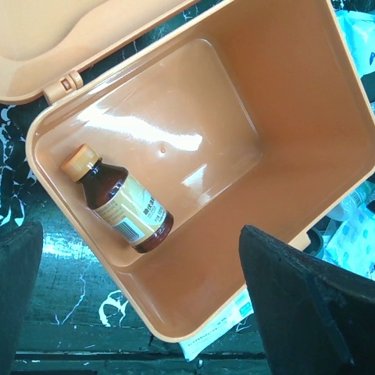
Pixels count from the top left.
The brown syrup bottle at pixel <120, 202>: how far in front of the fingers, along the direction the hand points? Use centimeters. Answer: 7.9 centimeters.
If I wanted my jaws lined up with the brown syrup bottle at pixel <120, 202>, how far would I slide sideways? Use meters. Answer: Left: 0.016 meters.
